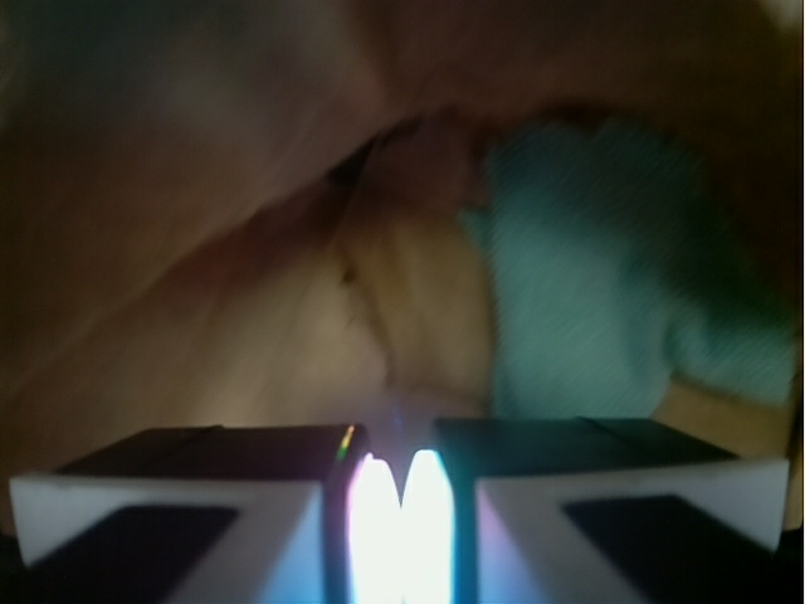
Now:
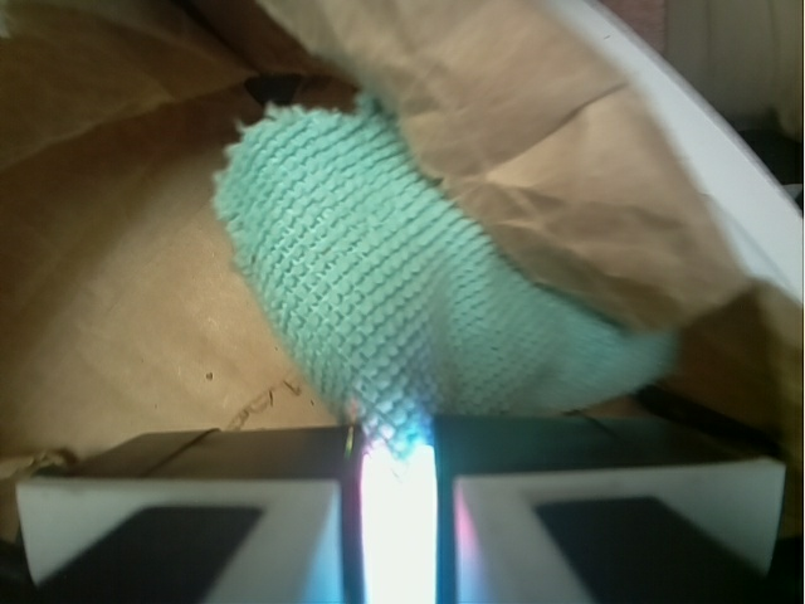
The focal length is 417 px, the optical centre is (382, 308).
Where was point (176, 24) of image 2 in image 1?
moved
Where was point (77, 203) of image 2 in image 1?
[145, 367]
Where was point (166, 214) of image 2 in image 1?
[260, 344]
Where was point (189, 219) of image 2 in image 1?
[290, 341]
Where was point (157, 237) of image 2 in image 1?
[258, 376]
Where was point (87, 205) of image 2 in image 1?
[159, 366]
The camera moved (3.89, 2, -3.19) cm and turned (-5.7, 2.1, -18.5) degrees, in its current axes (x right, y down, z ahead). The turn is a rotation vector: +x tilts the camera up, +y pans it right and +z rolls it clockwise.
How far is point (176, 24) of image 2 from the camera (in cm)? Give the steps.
Match in image 1: it moved, so can't triangulate
Depth by eye ~ 7.0 cm
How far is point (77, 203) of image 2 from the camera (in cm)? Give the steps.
Match in image 1: (145, 367)
Lens distortion: too large to triangulate
Depth by eye ~ 13.4 cm
